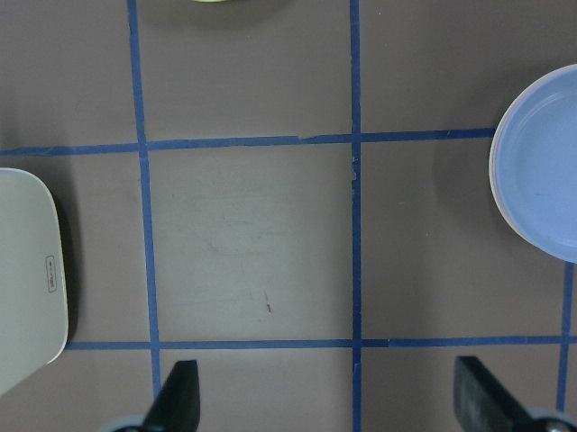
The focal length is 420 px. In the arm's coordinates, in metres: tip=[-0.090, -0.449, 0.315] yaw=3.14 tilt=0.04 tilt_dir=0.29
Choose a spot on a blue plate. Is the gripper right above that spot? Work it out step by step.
Blue plate: at (534, 150)
Where the gripper would land: (311, 235)
Offset right in the picture ≈ 0.243 m
Offset up in the picture ≈ 0.093 m
Picture right, in the arm's axes = (cos(yaw), sin(yaw)) = (cos(3.14), sin(3.14)) = (-1.000, 0.002)
Picture up, in the arm's axes = (-sin(yaw), cos(yaw)) = (-0.002, -1.000)
Move = offset right × picture right + offset up × picture up = 0.243 × (-1.000, 0.002) + 0.093 × (-0.002, -1.000) = (-0.243, -0.093) m
Target = tip + move = (-0.090, -0.449) + (-0.243, -0.093) = (-0.333, -0.542) m
Distance to move = √((-0.243)² + (-0.093)²) = 0.260 m
Lined up (within 0.02 m)? 0.260 ≥ 0.02, so no
